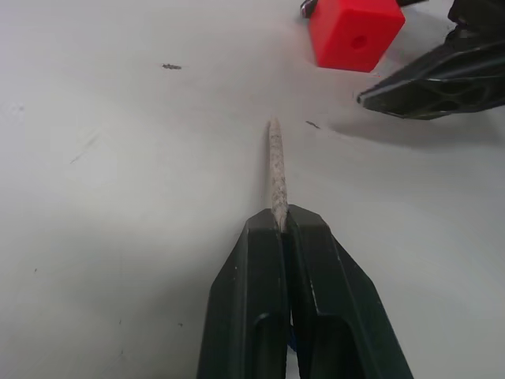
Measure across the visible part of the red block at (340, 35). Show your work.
Physical size: about 4.1 cm
Edge pixels: (311, 35), (395, 35)
Size in the image = 395 - 311 = 84 px
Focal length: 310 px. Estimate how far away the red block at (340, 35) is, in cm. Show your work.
Distance from the camera = focal length * physical size / size in the image = 310 * 4.1 / 84 = 15.1 cm
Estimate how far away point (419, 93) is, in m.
0.112
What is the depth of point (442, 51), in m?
0.108
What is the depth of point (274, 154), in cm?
10.9
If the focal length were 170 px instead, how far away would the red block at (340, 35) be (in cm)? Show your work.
Distance from the camera = focal length * physical size / size in the image = 170 * 4.1 / 84 = 8.3 cm
